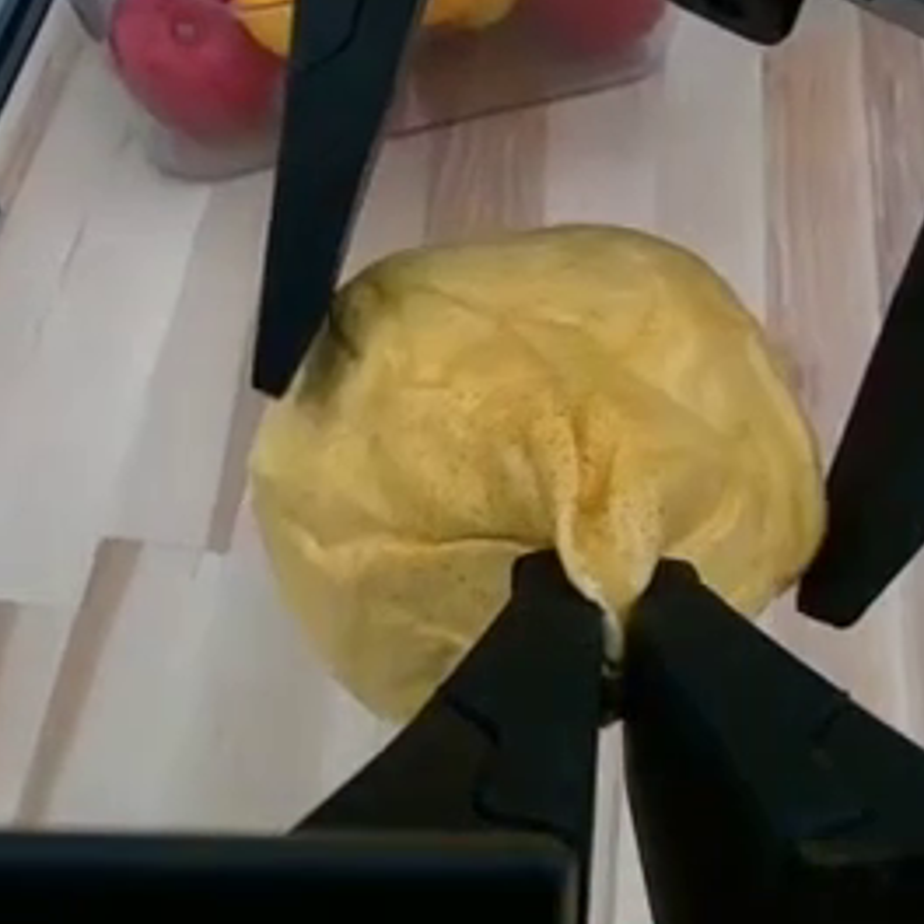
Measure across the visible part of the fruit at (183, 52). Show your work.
True span ≈ 4.9 cm
Endpoints: (126, 83), (237, 23)
Span in the image = √((237 - 126)² + (83 - 23)²) = 126 px
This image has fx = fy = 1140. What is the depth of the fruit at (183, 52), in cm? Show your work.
Depth = focal length · true span / span in the image = 1140 · 4.9 / 126 = 44.3 cm
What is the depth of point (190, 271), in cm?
43.7
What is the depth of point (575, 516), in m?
0.108
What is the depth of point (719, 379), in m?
0.128
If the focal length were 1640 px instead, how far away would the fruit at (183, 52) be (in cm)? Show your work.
Depth = focal length · true span / span in the image = 1640 · 4.9 / 126 = 63.8 cm
